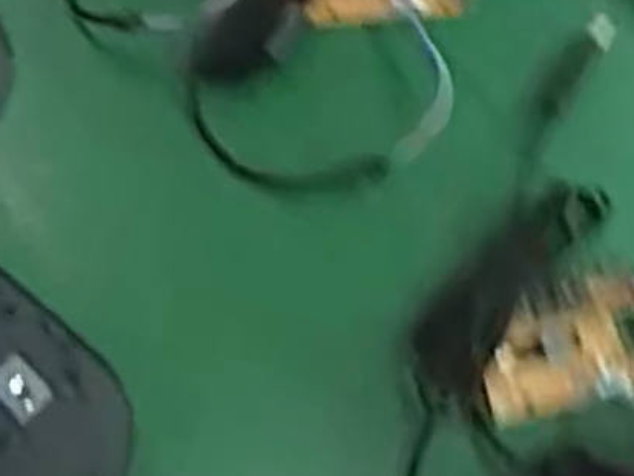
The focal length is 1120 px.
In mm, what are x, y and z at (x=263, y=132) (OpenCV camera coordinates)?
(-24, -47, 504)

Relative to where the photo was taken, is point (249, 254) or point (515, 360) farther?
point (249, 254)

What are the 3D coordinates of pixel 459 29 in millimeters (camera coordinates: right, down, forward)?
(61, -90, 492)

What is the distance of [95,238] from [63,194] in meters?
0.03

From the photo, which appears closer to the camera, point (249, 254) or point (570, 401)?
point (570, 401)

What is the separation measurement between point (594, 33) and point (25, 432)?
288 millimetres

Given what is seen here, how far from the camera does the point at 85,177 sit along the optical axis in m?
0.53

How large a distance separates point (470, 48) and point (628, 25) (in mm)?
68

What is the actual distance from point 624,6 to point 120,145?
9.17 inches

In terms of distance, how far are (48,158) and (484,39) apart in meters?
0.21

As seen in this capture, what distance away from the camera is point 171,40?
1.531 feet

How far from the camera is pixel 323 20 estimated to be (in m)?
0.49

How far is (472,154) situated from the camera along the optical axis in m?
0.49

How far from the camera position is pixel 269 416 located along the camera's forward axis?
51.6 centimetres

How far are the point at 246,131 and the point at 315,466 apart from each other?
0.15m

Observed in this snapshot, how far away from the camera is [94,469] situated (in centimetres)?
42.0

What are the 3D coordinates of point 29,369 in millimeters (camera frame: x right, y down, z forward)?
(-111, 51, 429)

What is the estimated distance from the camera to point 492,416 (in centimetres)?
45.4

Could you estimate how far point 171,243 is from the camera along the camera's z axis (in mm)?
528

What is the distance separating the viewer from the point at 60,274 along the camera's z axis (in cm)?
52.8
